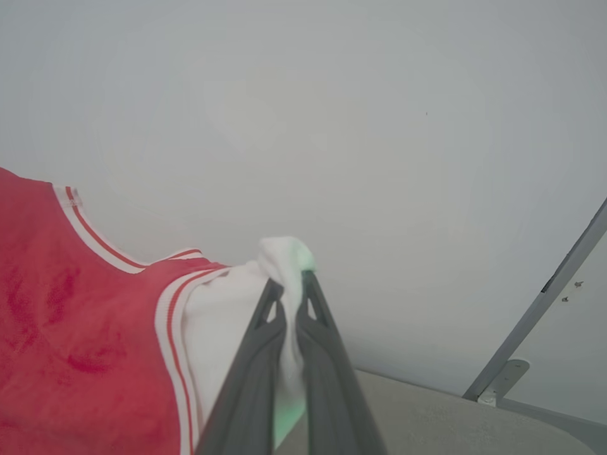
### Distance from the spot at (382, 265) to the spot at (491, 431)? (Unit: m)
That's roughly 0.271 m.

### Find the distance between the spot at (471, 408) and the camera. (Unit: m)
Roughly 0.464 m.

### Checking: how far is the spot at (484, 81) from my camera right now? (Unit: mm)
Its depth is about 360 mm.

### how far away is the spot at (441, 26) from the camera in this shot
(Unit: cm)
Somewhere near 34.2 cm.

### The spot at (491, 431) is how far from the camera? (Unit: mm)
Approximately 439 mm.

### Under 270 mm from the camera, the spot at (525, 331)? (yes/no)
no

